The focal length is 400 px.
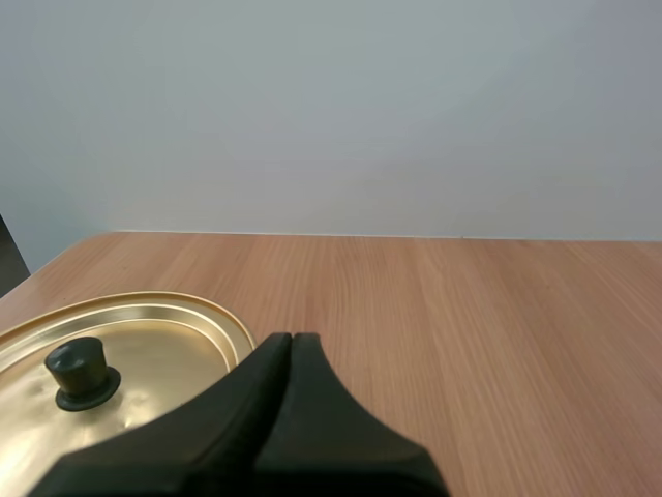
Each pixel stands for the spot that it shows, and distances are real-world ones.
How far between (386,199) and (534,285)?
186 mm

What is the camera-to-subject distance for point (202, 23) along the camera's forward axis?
39.4 centimetres

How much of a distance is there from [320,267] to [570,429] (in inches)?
10.47

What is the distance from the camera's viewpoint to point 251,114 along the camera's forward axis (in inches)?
17.22

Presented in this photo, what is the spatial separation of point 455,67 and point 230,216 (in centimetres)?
30.8

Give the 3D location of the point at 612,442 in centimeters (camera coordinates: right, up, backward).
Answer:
(17.4, -12.4, -25.3)

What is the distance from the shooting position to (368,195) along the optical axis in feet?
1.570

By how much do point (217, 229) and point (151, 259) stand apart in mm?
89

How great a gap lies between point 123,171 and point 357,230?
29.1 cm

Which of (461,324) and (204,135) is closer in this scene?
(461,324)

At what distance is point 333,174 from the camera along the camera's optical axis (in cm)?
46.8

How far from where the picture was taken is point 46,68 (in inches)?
16.67

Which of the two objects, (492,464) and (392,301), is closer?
(492,464)

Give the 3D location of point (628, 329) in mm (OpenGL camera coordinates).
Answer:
(252, -71, -346)

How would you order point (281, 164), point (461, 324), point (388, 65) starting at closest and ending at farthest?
1. point (461, 324)
2. point (388, 65)
3. point (281, 164)

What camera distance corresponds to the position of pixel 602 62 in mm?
396

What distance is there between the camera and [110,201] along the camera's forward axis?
19.77 inches

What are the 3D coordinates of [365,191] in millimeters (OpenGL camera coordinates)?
(32, 67, -476)

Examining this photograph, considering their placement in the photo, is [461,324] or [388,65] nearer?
[461,324]

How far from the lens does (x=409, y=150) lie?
449mm

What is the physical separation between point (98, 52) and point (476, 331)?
46.3 centimetres

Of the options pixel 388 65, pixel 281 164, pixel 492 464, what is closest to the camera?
pixel 492 464

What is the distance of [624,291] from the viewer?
0.397m
